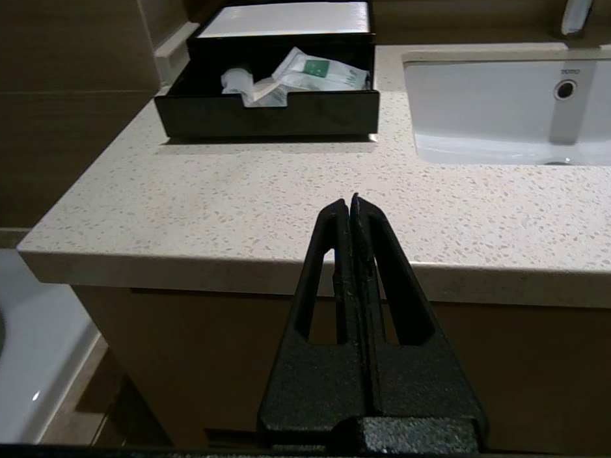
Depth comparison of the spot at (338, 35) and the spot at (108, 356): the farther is the spot at (108, 356).
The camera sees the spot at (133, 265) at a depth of 12.7 inches.
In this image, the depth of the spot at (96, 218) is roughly 13.9 inches.
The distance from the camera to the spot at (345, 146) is 16.3 inches.
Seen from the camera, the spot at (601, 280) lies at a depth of 10.9 inches.
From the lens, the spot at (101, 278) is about 13.3 inches away.
